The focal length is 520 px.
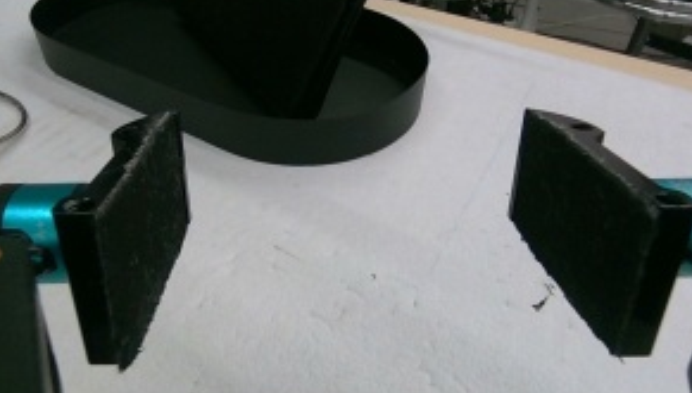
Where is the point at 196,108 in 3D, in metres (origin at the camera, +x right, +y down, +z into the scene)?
(-0.081, -0.048, 0.273)

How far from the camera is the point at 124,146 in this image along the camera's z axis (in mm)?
90

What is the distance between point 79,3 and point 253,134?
24.4 centimetres

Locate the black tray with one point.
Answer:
(329,132)

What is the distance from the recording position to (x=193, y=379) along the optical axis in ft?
0.603

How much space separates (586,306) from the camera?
9.4cm

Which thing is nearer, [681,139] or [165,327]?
[165,327]

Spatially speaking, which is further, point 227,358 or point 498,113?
point 498,113

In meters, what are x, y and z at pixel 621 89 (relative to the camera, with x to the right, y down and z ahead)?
(0.183, -0.072, 0.354)

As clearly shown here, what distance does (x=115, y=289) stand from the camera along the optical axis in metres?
0.076

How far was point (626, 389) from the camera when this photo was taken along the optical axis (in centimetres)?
19.3

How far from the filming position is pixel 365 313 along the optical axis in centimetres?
21.0

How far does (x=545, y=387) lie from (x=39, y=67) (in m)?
0.359

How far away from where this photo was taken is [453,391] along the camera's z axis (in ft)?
0.615

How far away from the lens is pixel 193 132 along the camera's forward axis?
0.287 m

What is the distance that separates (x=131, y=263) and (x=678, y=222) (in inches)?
3.23

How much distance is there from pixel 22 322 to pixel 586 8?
2.390 meters

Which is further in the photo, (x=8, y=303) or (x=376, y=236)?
(x=376, y=236)
